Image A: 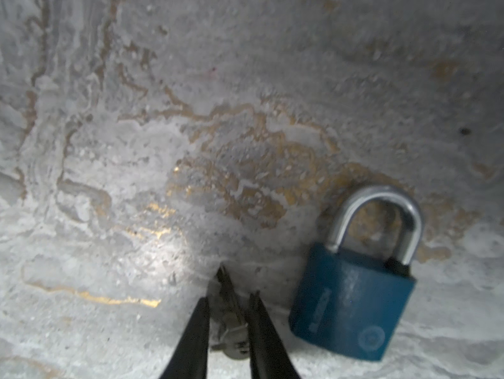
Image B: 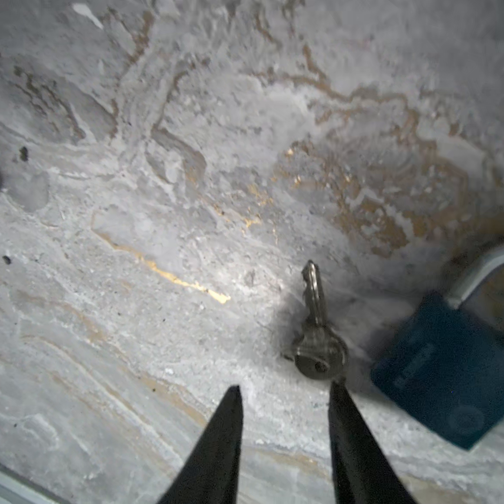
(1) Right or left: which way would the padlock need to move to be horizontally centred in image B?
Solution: Left.
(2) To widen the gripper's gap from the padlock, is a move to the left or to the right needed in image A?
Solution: Left.
